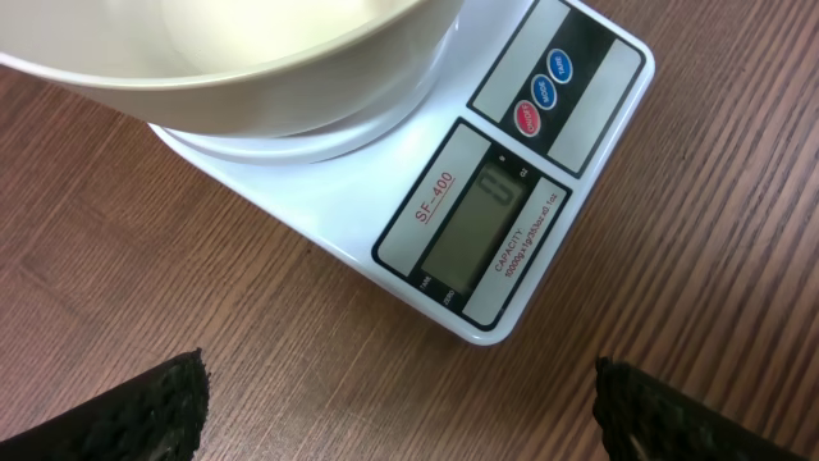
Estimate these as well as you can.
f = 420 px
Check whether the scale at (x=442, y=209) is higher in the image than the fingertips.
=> yes
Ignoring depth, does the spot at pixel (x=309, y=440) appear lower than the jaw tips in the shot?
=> yes
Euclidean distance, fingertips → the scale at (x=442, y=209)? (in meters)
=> 0.082
